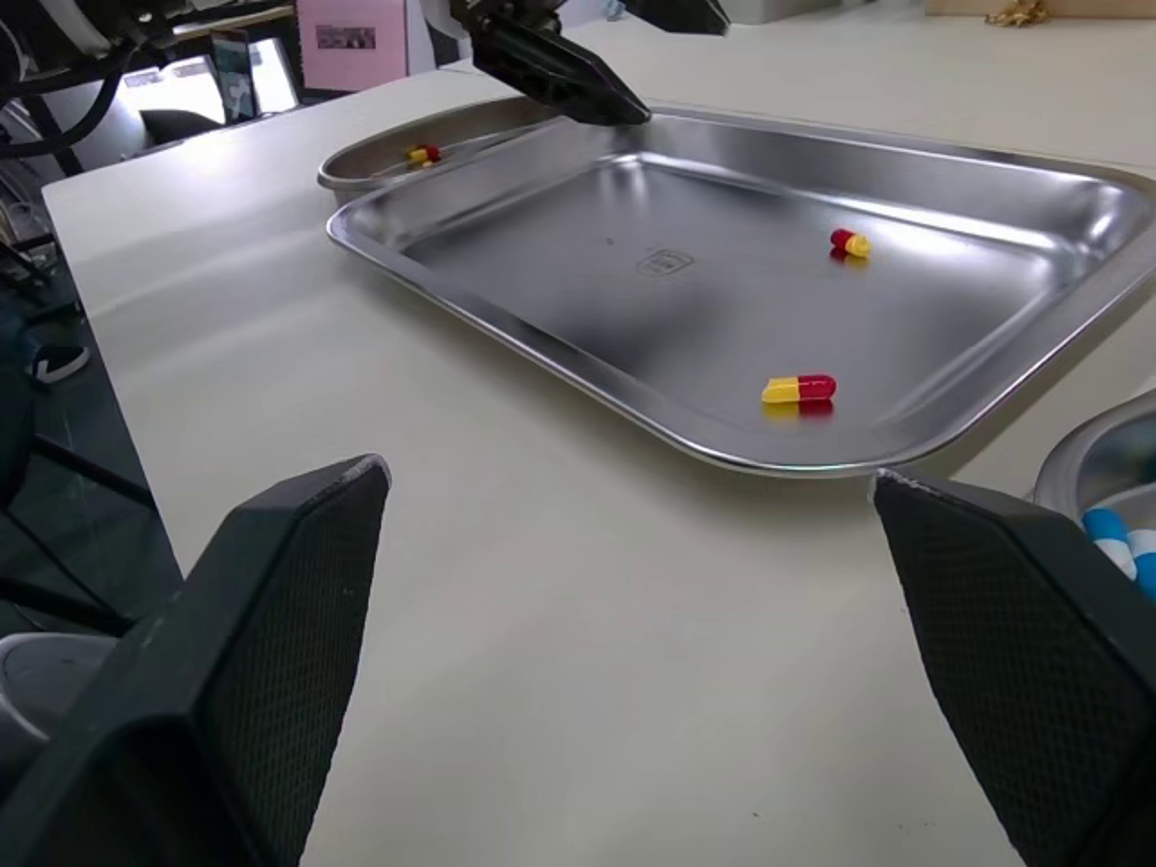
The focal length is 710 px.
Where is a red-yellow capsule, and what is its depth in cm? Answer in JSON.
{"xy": [813, 387], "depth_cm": 20.7}
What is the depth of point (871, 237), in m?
0.295
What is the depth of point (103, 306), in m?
0.372
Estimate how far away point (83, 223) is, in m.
0.510
